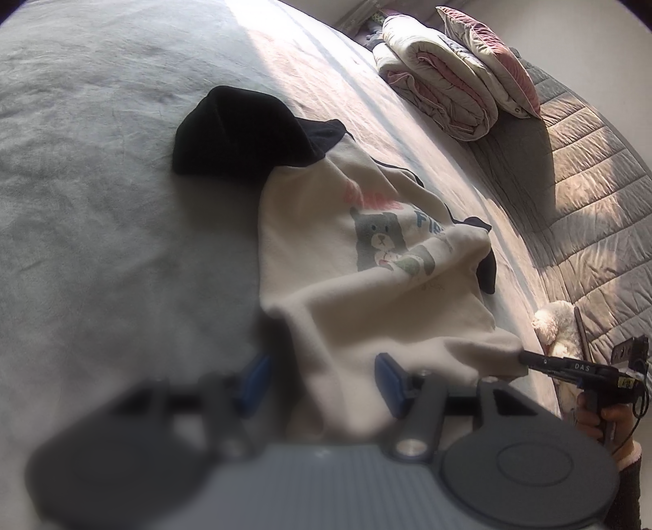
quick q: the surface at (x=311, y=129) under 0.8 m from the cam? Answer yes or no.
Yes.
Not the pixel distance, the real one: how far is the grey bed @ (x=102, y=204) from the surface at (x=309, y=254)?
0.165 m.
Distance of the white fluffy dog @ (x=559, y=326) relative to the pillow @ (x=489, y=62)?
0.955 m.
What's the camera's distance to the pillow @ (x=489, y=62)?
0.769 m.
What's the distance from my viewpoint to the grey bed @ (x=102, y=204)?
0.159 m.
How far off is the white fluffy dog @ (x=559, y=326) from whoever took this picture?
0.593 m.
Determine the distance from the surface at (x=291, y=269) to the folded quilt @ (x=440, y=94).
1.095 m.
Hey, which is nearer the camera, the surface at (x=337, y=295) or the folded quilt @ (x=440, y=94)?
The surface at (x=337, y=295).
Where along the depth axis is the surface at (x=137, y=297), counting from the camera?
0.154 m.
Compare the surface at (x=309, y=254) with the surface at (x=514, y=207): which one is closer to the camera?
The surface at (x=309, y=254).
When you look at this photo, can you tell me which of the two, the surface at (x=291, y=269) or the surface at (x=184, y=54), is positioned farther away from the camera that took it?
The surface at (x=184, y=54).
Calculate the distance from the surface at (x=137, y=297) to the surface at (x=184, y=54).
0.361 m.
